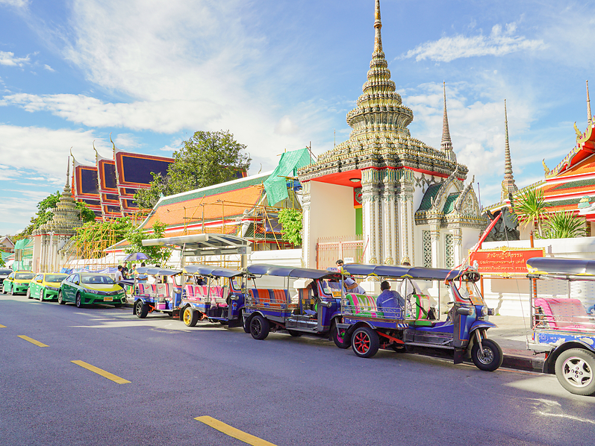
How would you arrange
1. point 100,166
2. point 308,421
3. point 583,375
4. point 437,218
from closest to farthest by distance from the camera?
1. point 308,421
2. point 583,375
3. point 437,218
4. point 100,166

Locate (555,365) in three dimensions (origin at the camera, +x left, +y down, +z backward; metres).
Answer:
(-3.68, 2.04, -6.99)

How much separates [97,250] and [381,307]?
3032cm

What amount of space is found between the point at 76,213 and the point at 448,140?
33.4 metres

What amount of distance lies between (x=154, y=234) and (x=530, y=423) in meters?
24.4

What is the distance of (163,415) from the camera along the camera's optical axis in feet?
18.2

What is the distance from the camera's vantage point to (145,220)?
38.6 metres

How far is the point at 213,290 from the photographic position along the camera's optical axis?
14.3 m

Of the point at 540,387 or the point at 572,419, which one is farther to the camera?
the point at 540,387

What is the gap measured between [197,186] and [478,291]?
35336mm

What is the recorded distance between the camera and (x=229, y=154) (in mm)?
42972

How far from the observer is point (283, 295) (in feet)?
39.6

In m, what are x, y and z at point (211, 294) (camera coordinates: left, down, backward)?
(2.44, 2.03, -14.30)

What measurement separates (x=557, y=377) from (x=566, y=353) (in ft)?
1.29

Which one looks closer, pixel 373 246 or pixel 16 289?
pixel 373 246

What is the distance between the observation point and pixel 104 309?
1976 centimetres

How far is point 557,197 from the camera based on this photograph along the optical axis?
1837 centimetres

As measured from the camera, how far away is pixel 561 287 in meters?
12.8

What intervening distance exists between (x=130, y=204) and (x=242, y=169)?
14.7 m

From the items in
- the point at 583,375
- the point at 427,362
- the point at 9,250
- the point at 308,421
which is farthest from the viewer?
the point at 9,250

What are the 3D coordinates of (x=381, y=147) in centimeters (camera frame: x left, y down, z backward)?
(-291, -262, -1710)

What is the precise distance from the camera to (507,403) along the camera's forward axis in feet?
20.4

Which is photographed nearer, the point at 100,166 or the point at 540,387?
the point at 540,387
